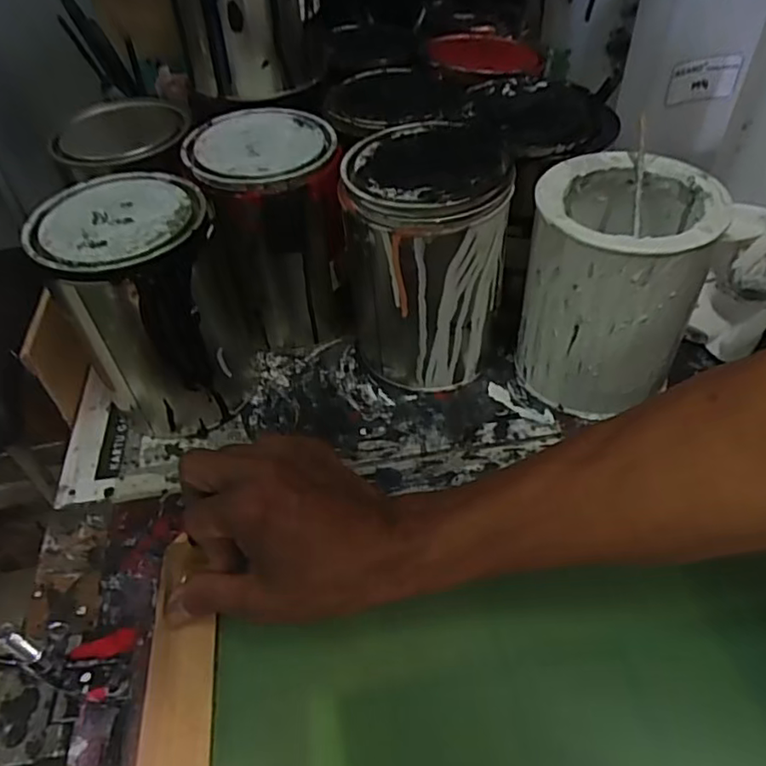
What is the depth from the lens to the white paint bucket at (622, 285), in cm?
41.5
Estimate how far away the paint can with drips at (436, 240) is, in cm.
43.2
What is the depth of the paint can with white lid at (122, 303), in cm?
41.9
